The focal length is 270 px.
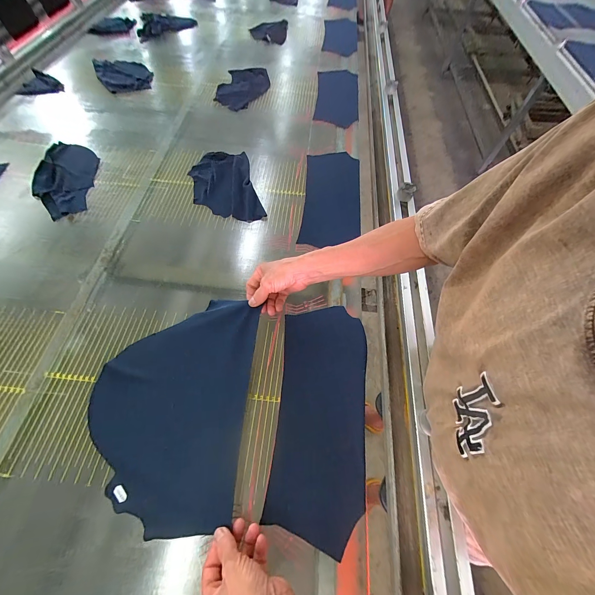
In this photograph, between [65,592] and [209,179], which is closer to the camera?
[65,592]

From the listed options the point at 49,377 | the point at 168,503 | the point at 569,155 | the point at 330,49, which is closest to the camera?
the point at 569,155

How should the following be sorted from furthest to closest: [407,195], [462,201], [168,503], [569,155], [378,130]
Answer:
1. [378,130]
2. [407,195]
3. [168,503]
4. [462,201]
5. [569,155]

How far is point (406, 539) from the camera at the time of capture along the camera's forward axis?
0.372m

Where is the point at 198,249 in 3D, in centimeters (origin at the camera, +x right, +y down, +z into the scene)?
(-22.2, -10.8, 60.8)

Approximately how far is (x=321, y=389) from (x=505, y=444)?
30.8 cm

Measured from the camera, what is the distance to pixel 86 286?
543mm

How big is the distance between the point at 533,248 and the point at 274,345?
39.1 centimetres

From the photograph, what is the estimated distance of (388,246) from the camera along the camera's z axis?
414 millimetres

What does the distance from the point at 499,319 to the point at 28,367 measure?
67.3 cm

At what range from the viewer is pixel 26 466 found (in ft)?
1.274

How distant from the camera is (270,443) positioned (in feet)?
1.406

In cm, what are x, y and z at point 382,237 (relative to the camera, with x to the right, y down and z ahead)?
(13.1, -9.2, 41.8)

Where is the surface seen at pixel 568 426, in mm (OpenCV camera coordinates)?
(165, 78, 164)

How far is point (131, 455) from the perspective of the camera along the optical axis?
1.325ft

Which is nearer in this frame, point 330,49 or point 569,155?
point 569,155

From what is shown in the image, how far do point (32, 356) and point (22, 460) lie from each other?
16.3 centimetres

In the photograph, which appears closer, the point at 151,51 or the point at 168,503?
the point at 168,503

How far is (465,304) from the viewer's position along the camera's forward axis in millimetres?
301

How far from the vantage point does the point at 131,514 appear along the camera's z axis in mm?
368

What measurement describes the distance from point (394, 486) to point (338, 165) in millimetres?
734

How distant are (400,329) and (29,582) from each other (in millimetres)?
630

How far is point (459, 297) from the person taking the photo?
12.32 inches
